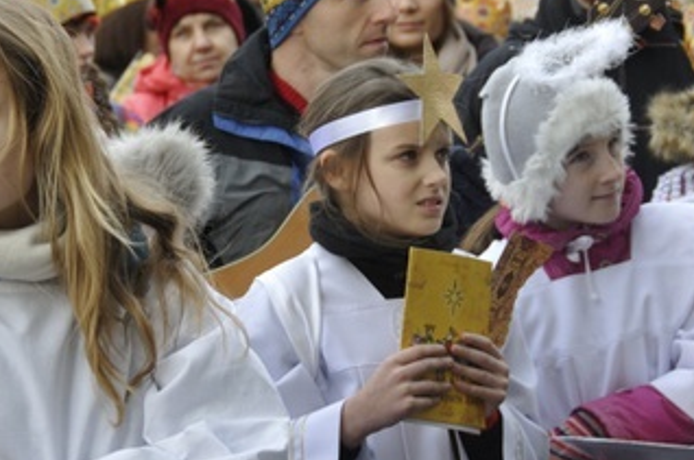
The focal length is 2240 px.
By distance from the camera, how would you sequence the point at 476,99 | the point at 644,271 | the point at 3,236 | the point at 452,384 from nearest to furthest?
the point at 3,236
the point at 452,384
the point at 644,271
the point at 476,99

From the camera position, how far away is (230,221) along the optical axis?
5676mm

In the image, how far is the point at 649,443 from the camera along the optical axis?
4679mm

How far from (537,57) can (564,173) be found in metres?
0.30

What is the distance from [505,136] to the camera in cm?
506

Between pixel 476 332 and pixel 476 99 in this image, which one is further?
pixel 476 99

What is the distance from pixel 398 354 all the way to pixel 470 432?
0.34 m

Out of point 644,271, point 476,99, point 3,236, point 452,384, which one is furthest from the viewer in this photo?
point 476,99

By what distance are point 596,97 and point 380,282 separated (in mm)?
692

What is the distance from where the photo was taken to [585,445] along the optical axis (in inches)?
185

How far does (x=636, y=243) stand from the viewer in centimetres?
511

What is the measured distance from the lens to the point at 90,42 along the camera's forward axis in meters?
9.70

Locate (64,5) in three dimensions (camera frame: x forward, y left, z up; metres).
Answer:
(9.27, 1.18, 0.94)

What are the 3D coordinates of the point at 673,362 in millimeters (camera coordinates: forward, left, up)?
(5079, -730, -298)

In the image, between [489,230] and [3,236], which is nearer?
[3,236]

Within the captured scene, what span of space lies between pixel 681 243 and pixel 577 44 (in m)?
0.51

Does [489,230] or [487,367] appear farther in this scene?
[489,230]

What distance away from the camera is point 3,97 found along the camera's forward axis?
11.8 feet

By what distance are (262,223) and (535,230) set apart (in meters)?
0.84

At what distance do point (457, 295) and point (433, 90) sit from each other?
0.51 m

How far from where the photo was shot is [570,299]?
5071mm

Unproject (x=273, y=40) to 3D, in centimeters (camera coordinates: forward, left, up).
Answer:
(601, 20, 51)

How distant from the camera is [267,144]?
5813mm
